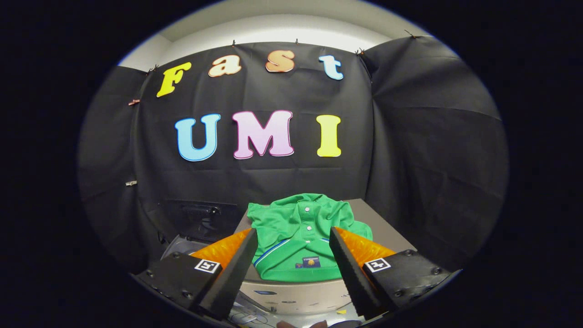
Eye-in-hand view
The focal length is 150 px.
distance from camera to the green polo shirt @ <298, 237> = 26cm.
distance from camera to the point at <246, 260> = 10cm.
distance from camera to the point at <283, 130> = 84cm.
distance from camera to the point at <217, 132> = 77cm.
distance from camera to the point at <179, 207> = 44cm.
